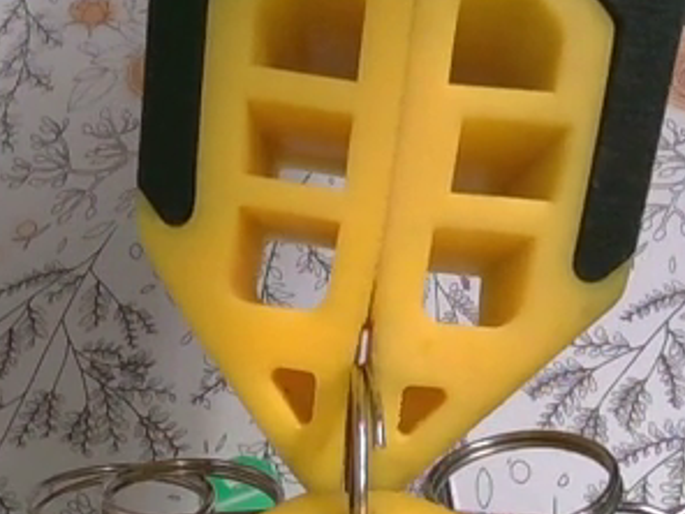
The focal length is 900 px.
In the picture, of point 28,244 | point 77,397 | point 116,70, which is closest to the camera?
point 77,397

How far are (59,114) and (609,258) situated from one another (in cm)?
29.2

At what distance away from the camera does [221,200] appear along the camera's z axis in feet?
0.305

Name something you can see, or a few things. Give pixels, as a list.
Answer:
- keyring (355,445)

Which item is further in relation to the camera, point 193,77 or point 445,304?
point 445,304

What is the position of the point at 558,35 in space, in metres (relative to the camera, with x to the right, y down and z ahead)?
(0.022, -0.022, 0.089)

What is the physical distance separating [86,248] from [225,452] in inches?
3.60

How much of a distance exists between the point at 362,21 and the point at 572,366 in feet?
0.649

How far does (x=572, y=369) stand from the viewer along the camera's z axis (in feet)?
0.889

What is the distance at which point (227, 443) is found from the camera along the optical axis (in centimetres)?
26.3

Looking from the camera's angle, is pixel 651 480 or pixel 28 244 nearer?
pixel 651 480

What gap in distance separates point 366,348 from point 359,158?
0.066 ft

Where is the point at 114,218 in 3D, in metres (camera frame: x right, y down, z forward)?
(-0.079, -0.014, 0.313)

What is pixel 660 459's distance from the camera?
25.4 cm

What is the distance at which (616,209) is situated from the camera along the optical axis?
9.2 centimetres

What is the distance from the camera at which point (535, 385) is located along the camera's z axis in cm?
26.9

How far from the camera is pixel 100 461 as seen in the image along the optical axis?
0.262 m

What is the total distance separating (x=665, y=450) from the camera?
25.5 cm
